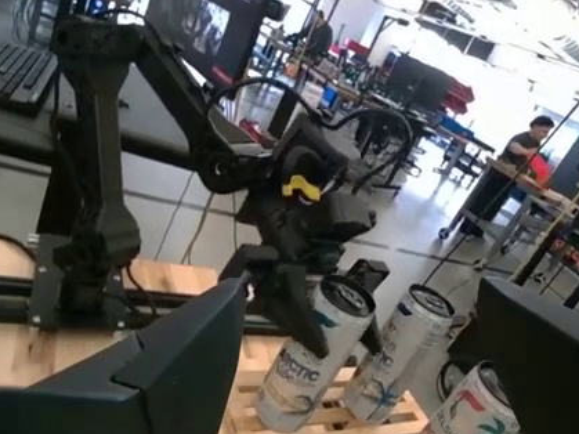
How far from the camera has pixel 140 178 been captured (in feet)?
9.628

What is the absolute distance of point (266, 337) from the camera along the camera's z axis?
0.804 metres

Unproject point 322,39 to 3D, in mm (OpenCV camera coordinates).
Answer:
(379, -1993, 5004)

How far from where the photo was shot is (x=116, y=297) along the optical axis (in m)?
0.690

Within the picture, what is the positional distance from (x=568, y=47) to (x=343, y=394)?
5254 millimetres

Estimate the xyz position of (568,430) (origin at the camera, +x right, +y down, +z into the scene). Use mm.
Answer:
(46, 35, 71)

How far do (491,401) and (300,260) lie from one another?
0.197m

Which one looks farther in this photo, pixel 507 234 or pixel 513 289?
pixel 507 234

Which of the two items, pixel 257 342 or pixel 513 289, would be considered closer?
pixel 513 289

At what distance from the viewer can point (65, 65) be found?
55.5 centimetres

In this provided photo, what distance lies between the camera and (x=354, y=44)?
506.4cm

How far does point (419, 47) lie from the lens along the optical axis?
5002 mm

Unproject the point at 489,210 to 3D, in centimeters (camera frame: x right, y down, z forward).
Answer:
(175.0, -5.5, 378.4)

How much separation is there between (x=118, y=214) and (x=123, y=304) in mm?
158

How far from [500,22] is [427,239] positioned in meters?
2.638

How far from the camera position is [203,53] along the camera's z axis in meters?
1.053

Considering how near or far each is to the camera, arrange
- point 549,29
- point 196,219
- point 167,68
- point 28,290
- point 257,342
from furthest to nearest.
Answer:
point 549,29 > point 196,219 > point 257,342 > point 28,290 > point 167,68

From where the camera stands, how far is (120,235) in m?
0.614

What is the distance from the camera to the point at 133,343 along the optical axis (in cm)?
7.3

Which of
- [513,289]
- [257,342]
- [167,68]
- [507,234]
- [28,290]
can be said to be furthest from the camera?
[507,234]

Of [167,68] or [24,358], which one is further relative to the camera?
[24,358]

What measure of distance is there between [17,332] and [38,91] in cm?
65.5

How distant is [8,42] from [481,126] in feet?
15.173
